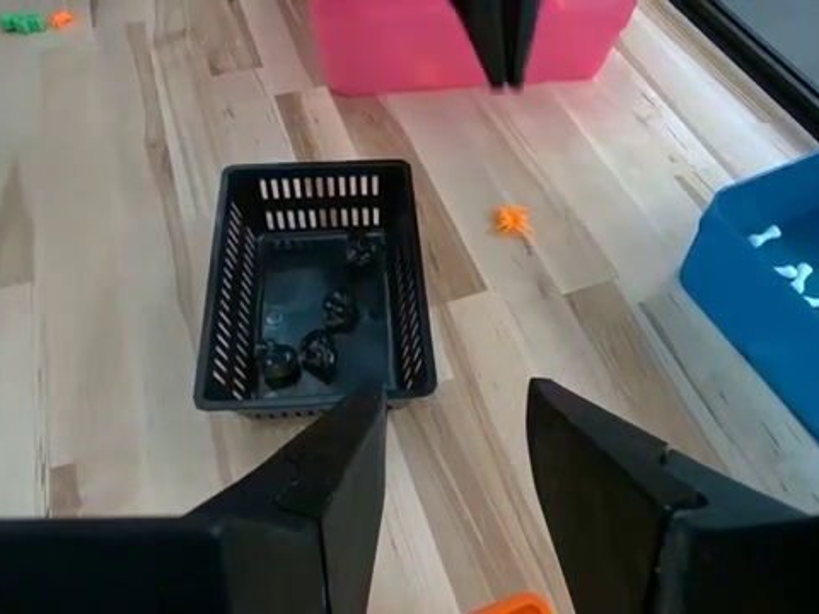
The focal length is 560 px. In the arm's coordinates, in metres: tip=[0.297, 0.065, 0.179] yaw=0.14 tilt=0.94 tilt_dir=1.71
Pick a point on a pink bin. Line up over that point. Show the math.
Pink bin: at (394, 48)
Where the gripper would land: (431, 558)
Gap right in the picture ~ -0.024 m
Gap up in the picture ~ 0.350 m
Picture right, in the arm's axes = (cos(yaw), sin(yaw)) = (cos(0.14), sin(0.14)) = (0.990, 0.140)
Picture up, in the arm's axes = (-sin(yaw), cos(yaw)) = (-0.140, 0.990)
Move = gap right * picture right + gap up * picture up = -0.024 * (0.990, 0.140) + 0.350 * (-0.140, 0.990) = (-0.073, 0.343) m
New position = tip + move = (0.297, 0.065) + (-0.073, 0.343) = (0.224, 0.408) m
Length of the move = sqrt((-0.073)**2 + 0.343**2) = 0.351 m
Already lined up (within 0.02 m)? 0.351 >= 0.02, so no
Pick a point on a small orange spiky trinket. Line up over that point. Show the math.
Small orange spiky trinket: at (512, 224)
Where the gripper would land: (431, 558)
Gap right in the picture ~ 0.060 m
Gap up in the picture ~ 0.215 m
Picture right, in the arm's axes = (cos(yaw), sin(yaw)) = (cos(0.14), sin(0.14)) = (0.990, 0.140)
Picture up, in the arm's axes = (-sin(yaw), cos(yaw)) = (-0.140, 0.990)
Move = gap right * picture right + gap up * picture up = 0.060 * (0.990, 0.140) + 0.215 * (-0.140, 0.990) = (0.029, 0.221) m
New position = tip + move = (0.297, 0.065) + (0.029, 0.221) = (0.326, 0.286) m
Length of the move = sqrt(0.029**2 + 0.221**2) = 0.223 m
Already lined up (within 0.02 m)? 0.223 >= 0.02, so no
